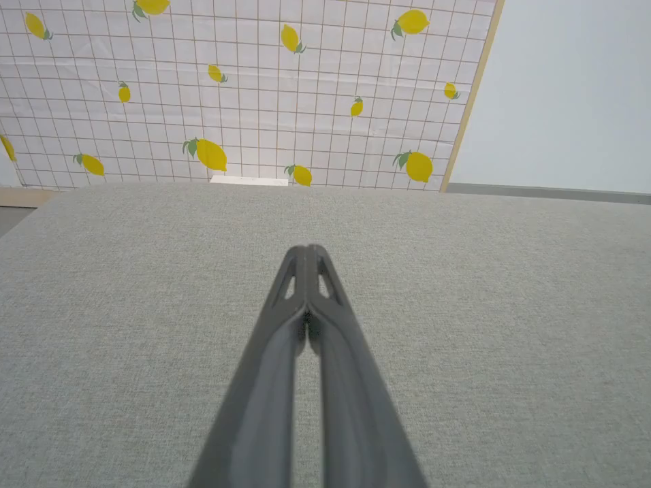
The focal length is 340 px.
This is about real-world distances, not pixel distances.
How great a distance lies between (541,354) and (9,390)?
13.58 inches

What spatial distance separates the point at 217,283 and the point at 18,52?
2.871 ft

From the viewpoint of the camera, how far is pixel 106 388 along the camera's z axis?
0.190 meters

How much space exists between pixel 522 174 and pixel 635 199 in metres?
0.484

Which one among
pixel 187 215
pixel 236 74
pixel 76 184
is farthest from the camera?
pixel 76 184

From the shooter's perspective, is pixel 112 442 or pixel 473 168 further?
pixel 473 168

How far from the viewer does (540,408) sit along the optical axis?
8.31 inches

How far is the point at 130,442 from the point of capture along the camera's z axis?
170mm

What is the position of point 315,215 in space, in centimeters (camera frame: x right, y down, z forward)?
(-1.2, -3.2, 36.9)

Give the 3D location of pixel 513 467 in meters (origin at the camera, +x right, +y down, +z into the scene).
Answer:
(0.097, 0.116, 0.182)

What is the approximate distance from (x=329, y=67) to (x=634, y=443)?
2.595 ft

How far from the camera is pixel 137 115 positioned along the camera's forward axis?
785 mm

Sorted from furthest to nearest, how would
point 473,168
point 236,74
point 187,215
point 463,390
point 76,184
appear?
point 473,168 → point 76,184 → point 236,74 → point 187,215 → point 463,390

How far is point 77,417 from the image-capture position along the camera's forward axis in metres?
0.176

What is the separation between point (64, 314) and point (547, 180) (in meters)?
1.381

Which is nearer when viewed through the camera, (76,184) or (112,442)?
(112,442)

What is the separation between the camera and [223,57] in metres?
0.732

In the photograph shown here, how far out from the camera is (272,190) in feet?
1.368

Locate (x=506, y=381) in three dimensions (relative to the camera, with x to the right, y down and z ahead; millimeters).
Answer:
(114, 87, 223)

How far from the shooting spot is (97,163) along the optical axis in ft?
2.777

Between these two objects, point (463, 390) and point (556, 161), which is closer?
point (463, 390)

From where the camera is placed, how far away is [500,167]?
3.792 ft

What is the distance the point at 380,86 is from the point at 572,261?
0.614 metres
